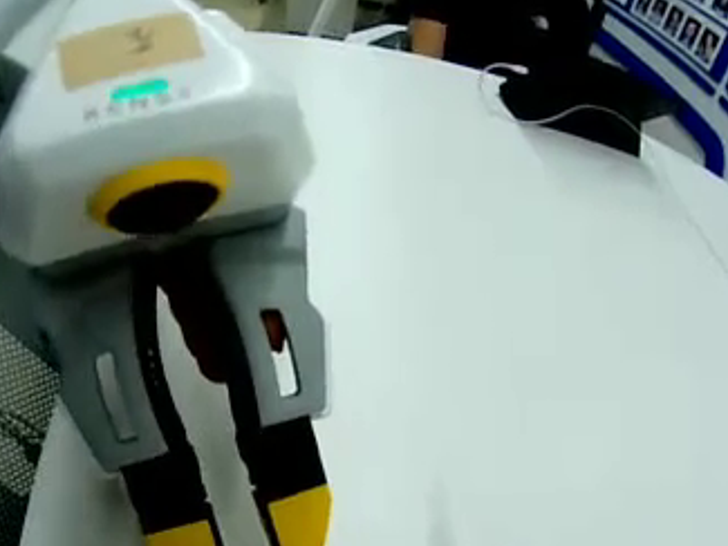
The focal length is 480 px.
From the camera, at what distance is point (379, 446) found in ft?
0.739

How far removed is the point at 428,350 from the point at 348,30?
96.58 inches

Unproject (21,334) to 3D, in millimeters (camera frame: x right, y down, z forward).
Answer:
(-183, 26, 205)

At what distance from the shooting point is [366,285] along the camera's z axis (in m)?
0.295

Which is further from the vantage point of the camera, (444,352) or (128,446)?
(444,352)

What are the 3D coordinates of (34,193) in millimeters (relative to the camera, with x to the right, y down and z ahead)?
(-53, -16, 64)

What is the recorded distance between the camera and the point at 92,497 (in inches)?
6.77

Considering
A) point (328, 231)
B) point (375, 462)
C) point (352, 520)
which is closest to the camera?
point (352, 520)

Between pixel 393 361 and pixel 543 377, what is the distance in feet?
0.333

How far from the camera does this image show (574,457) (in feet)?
0.814

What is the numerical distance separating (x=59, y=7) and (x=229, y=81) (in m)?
0.042

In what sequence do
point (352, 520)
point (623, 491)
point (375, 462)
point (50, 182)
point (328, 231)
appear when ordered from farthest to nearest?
point (328, 231) > point (623, 491) > point (375, 462) > point (352, 520) > point (50, 182)

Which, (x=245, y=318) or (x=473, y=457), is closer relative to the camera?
(x=245, y=318)

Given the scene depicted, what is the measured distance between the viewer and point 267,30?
2.473 meters

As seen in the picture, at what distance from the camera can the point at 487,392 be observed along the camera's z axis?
0.262 metres

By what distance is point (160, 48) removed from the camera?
0.232ft

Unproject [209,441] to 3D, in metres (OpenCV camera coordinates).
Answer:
(-0.073, 0.080, 0.206)

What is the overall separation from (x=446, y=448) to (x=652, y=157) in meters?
0.625

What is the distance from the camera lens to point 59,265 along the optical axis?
0.340ft

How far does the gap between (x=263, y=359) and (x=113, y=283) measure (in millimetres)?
48

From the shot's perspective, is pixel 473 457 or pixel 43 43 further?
pixel 473 457

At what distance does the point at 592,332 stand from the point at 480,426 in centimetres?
13.6

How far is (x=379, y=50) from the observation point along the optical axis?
58.9 centimetres
